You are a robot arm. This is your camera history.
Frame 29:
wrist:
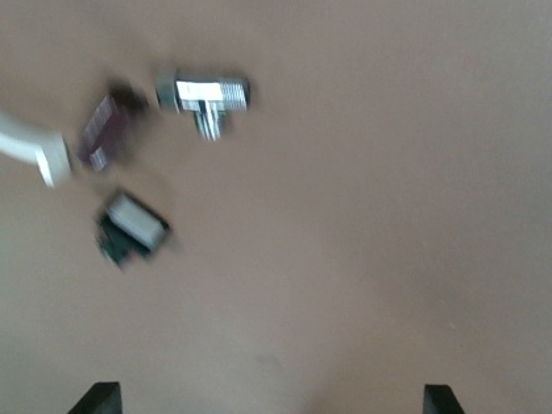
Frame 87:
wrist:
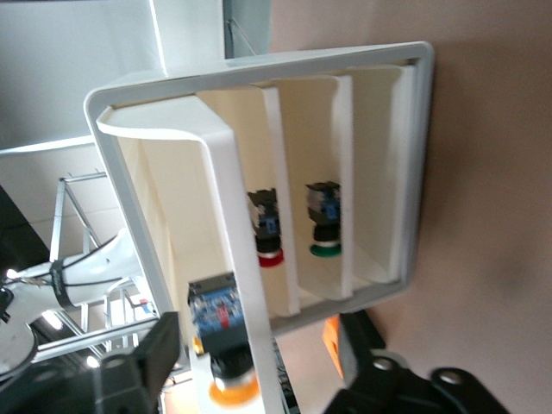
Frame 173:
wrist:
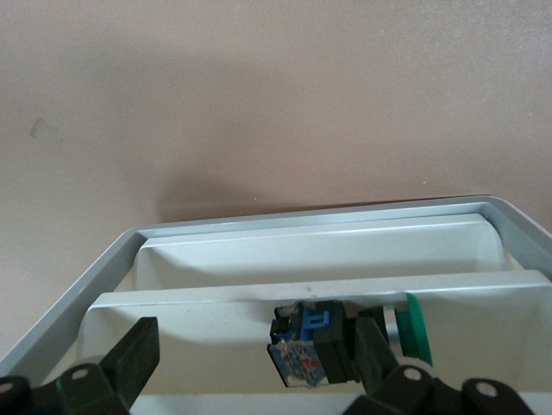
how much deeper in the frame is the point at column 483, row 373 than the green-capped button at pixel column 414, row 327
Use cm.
~2.9 centimeters

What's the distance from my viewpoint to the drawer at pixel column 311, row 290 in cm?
~17.8 centimeters

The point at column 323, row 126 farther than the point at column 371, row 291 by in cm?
~5.8 centimeters

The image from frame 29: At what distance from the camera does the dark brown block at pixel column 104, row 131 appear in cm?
~34.8 centimeters

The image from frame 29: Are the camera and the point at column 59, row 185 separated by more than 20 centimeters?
yes

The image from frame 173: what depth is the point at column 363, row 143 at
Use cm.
~23.0 centimeters

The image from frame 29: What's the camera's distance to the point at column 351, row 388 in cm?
~47.5 centimeters

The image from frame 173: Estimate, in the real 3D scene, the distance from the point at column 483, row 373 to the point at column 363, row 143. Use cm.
~15.4 centimeters

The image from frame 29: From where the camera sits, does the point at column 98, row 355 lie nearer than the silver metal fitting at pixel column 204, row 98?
no

